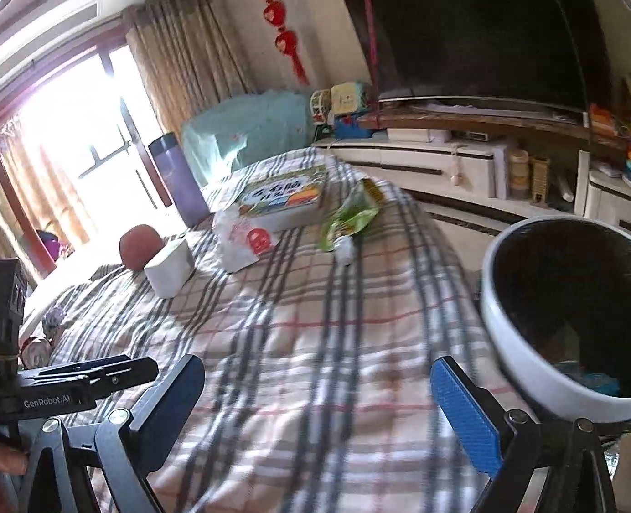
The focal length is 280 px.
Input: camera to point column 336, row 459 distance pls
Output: Roughly 12.5cm.
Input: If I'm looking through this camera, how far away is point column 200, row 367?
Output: Roughly 10.3cm.
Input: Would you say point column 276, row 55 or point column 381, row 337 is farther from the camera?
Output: Point column 276, row 55.
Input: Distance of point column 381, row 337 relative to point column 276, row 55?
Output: Roughly 242.6cm.
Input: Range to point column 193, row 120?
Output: Roughly 195.3cm.
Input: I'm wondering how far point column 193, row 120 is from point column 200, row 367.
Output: Roughly 238.7cm.
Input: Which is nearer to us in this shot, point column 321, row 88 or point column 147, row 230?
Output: Point column 147, row 230.
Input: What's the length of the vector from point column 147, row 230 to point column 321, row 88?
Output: Roughly 172.4cm.
